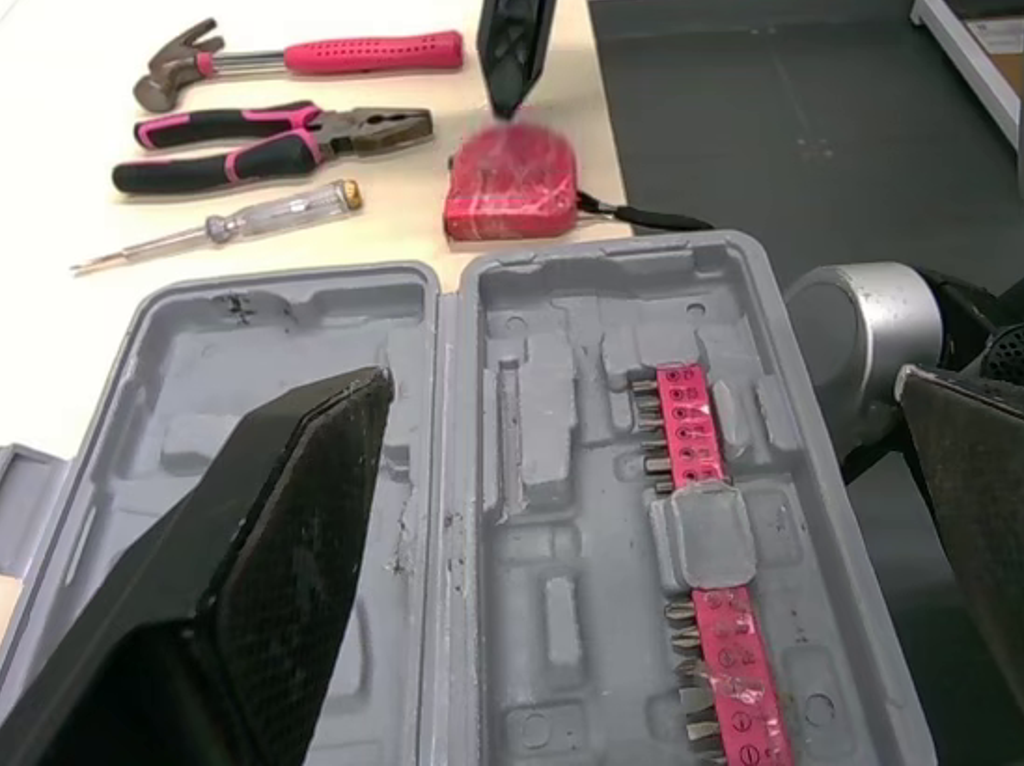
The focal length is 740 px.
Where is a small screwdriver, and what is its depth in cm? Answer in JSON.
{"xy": [331, 202], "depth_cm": 34.2}
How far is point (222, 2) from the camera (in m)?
0.479
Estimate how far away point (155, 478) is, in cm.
24.7
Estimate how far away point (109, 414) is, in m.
0.255
